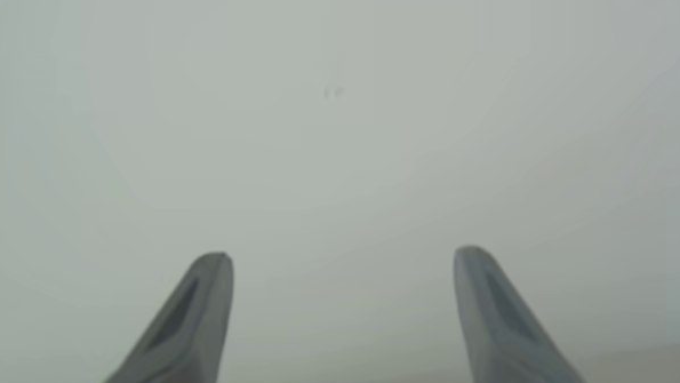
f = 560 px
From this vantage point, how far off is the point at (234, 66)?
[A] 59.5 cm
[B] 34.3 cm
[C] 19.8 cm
[A]
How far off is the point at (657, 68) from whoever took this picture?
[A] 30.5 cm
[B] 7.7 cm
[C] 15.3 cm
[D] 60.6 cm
[D]
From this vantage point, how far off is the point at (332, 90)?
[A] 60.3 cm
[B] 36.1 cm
[A]
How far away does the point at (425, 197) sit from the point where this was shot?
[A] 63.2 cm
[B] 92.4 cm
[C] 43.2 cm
[A]
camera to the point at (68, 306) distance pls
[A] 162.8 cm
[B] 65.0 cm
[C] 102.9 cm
[B]
